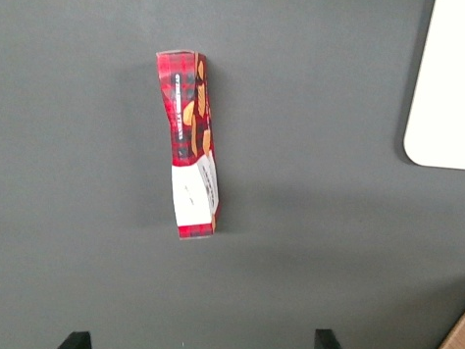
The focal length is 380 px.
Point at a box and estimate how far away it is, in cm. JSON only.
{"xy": [182, 77], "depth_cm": 41.6}
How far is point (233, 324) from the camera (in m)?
0.624
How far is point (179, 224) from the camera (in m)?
0.452
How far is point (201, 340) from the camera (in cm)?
63.5
